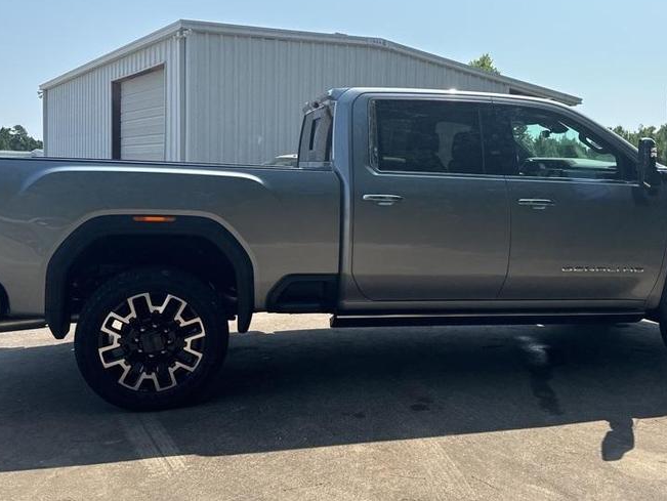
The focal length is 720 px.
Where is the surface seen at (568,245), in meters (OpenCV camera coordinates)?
(1.60, -0.04, 4.87)

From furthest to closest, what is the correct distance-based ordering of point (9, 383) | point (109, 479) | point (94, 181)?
point (9, 383) → point (94, 181) → point (109, 479)

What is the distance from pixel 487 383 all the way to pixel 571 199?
4.64 feet

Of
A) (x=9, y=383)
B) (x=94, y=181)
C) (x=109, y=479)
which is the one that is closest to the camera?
(x=109, y=479)

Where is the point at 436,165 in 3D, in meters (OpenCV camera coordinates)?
(0.69, -0.57, 4.81)

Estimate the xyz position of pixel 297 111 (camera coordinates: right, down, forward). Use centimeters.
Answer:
(-67, -262, 1355)

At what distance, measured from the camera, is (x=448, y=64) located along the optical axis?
598 inches

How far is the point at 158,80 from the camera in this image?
14.1 m

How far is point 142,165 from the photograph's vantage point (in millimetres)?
4431

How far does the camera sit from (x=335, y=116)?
487 cm

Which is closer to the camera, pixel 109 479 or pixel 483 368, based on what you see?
pixel 109 479

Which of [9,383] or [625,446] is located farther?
[9,383]

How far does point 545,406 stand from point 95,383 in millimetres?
2771

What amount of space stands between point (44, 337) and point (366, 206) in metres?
3.54

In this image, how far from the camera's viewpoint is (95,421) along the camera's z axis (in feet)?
14.2

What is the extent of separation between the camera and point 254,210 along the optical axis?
4.40 metres

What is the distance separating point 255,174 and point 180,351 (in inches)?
45.6

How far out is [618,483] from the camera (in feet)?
11.5

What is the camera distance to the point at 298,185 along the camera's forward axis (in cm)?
448

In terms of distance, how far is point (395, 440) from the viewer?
4.03m

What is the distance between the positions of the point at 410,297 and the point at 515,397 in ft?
3.17

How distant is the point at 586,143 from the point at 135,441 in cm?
355
